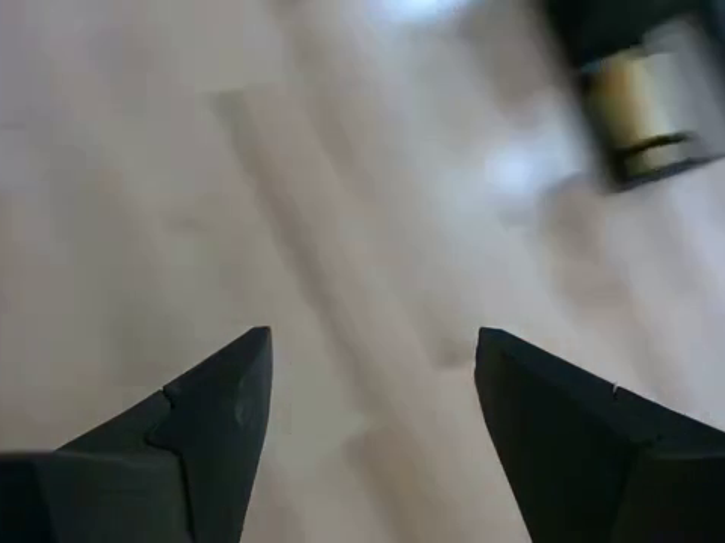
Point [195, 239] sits 7.5 inches from the camera.
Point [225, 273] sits 7.6 inches from the camera.
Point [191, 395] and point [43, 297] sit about 4.9 inches from each other.
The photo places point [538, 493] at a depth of 3.3 inches.
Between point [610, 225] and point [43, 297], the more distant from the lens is point [610, 225].
